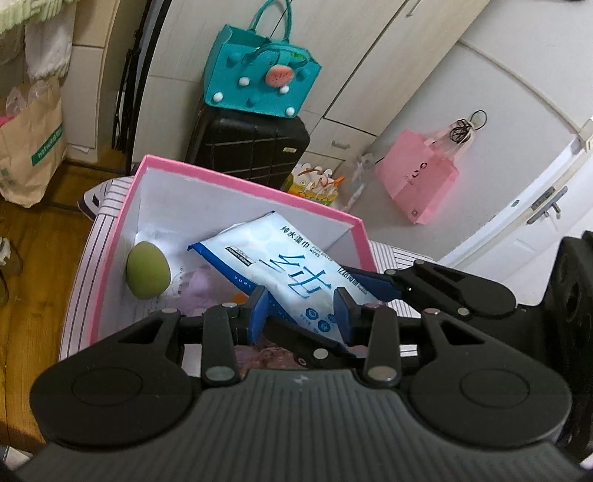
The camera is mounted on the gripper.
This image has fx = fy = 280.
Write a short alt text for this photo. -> A black gripper holds a blue and white packet over an open box in a room with bags and cupboards.
Give me the depth of the spot at column 304, row 343. I need it in cm. Spell it out. -> thirteen centimetres
closer one? the pink bag near column 418, row 185 / the teal felt bag near column 259, row 81 -> the teal felt bag
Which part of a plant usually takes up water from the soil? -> The roots
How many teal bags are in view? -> Just one
Can you tell me whether the point near column 148, row 274 or the black suitcase near column 252, row 148 is closer to the camera? -> the point near column 148, row 274
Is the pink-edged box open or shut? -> Open
